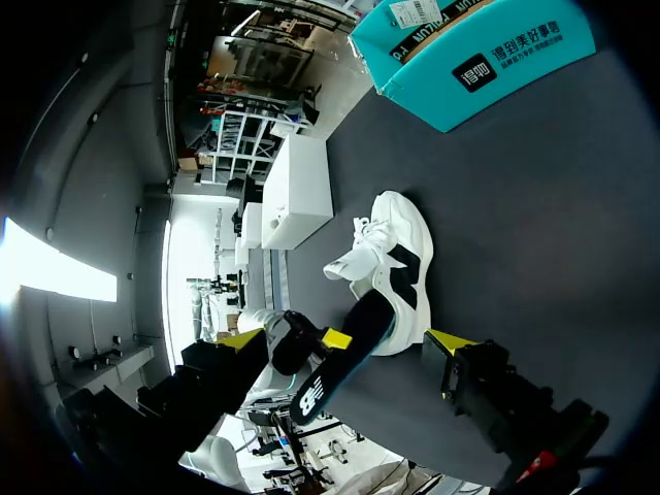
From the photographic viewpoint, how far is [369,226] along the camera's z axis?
37.0 cm

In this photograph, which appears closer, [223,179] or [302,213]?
[302,213]

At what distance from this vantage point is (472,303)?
0.279 metres

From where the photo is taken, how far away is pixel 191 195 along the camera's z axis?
3.949m

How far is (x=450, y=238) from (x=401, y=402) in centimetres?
35.3

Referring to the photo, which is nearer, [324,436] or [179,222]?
[324,436]

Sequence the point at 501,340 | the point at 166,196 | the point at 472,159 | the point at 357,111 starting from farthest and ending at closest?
the point at 166,196 → the point at 357,111 → the point at 472,159 → the point at 501,340

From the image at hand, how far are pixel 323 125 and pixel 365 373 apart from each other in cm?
296.6

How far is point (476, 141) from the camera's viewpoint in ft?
0.866

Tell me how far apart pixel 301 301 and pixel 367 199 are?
53.0cm

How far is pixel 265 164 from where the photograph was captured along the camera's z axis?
4.355 metres

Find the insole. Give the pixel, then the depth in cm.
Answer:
(339,361), 27.5 cm

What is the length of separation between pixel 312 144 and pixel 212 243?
4459 millimetres

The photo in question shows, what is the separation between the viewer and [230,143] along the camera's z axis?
10.217 ft

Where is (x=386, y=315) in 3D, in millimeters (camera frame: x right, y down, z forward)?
(61, 92, 313)

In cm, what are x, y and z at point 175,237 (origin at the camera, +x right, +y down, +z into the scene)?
(-379.6, -36.3, 375.0)

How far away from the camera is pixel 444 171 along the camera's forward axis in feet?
1.058

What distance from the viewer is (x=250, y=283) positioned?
7.113ft
